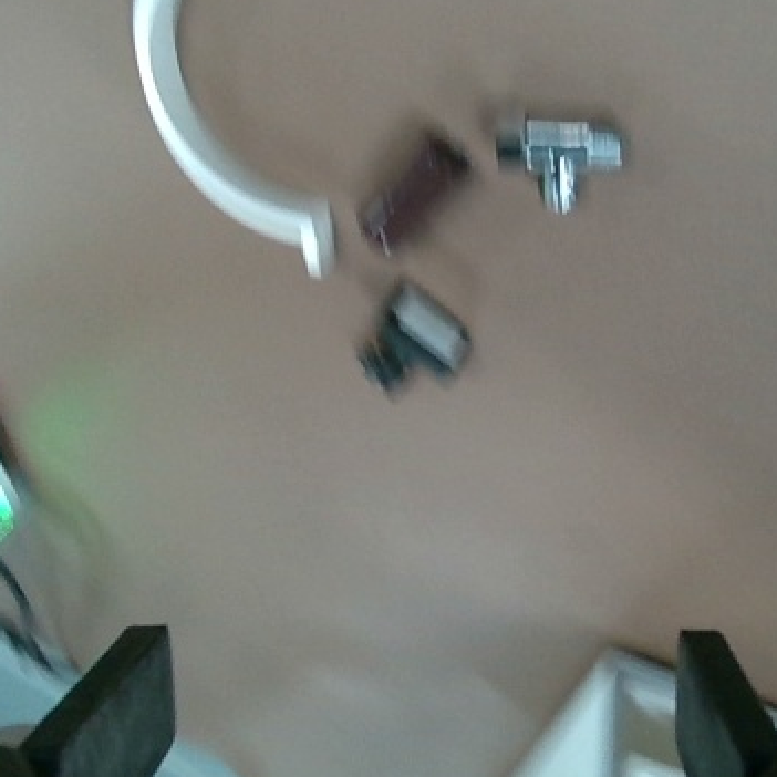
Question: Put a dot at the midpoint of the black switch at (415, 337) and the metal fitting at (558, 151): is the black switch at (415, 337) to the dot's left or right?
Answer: Left

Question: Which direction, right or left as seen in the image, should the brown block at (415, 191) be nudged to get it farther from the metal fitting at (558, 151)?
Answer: Left

